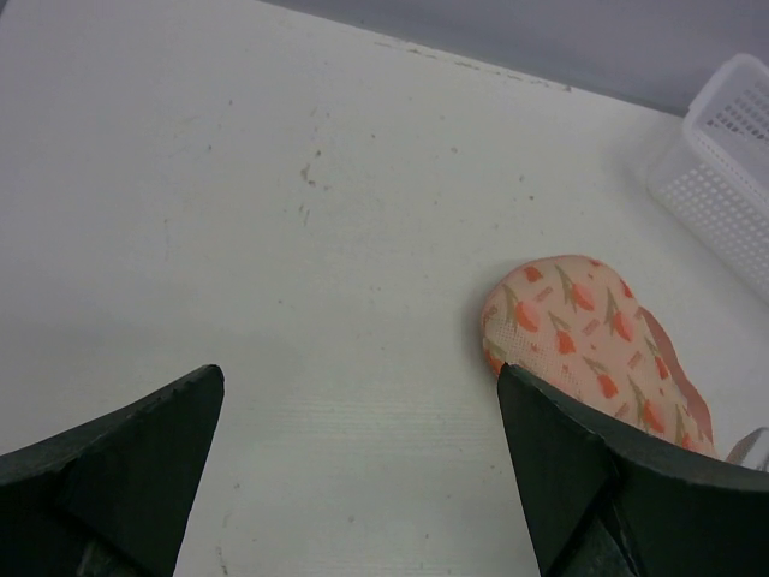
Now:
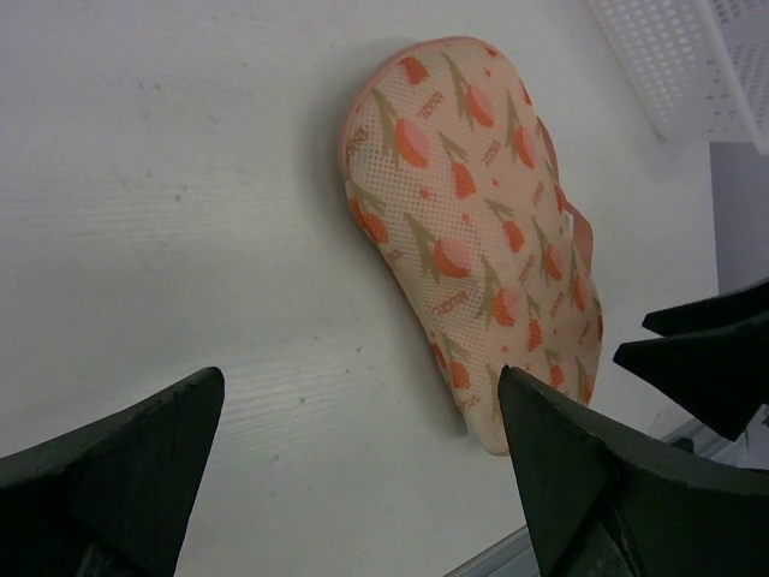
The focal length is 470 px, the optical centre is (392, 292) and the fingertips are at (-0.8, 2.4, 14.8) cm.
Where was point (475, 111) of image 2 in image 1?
[578, 299]
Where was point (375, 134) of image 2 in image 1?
[502, 309]
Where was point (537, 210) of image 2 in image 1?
[633, 372]
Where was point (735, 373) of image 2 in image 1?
out of view
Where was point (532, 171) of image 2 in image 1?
[630, 343]
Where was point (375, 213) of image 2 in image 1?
[499, 358]
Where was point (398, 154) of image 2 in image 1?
[517, 322]
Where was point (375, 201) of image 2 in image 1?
[500, 350]
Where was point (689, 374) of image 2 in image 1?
out of view
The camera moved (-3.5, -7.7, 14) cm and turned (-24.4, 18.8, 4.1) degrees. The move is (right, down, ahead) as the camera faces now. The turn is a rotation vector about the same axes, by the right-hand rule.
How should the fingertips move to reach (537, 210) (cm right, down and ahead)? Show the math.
In image 1: (633, 372)
Lens distortion: small
Corrected for the turn = (633, 372) rotated by (24.4, -18.8, -4.1) degrees = (460, 158)
Parallax in x = 460 − 537 = -77 px
Pixels from centre = 460 − 392 = 68 px
Depth = (focal length × move right − pixels from centre × move ahead) ÷ parallax = (470 × (-3.5) − 68 × 14) ÷ (-77) = (-1645 − 952) ÷ (-77) = -2597 ÷ (-77) = 33.7 cm
Right of the camera = (x − centre x) × depth ÷ focal length = (537 − 392) × 33.7 ÷ 470 = 10.4 cm
Down from the camera = (y − centre y) × depth ÷ focal length = (210 − 292) × 33.7 ÷ 470 = -5.9 cm
From the fingertips = (right, down, depth) − fingertips = (10.4, -5.9, 33.7) − (-0.8, 2.4, 14.8) = (11.2, -8.3, 18.9) cm
Is that point where the fingertips would close? no
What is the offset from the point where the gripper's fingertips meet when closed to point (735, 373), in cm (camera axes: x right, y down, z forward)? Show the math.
In image 1: out of view, so can't triangulate
Estimated depth ≈ 26.9 cm
Right of the camera ≈ 20.0 cm
Down from the camera ≈ 4.7 cm
From the fingertips = (right, down, depth) − fingertips = (20.0, 4.7, 26.9) − (-0.8, 2.4, 14.8) = (20.8, 2.3, 12.1) cm
Is that point where the fingertips would close? no
